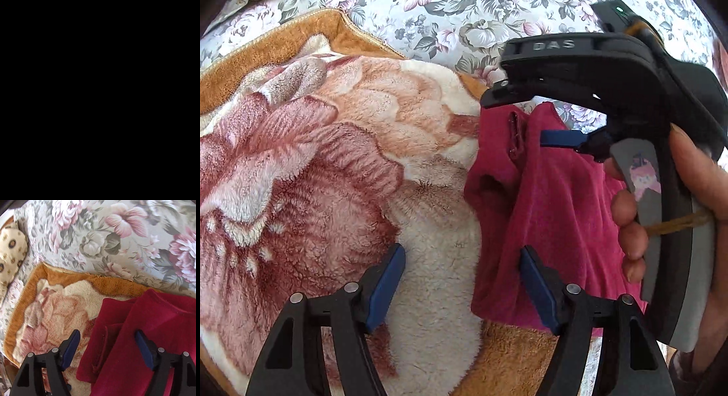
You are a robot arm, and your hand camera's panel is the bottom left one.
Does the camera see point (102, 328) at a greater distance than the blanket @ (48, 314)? nope
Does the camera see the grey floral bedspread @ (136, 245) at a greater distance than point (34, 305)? nope
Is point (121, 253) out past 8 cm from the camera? yep
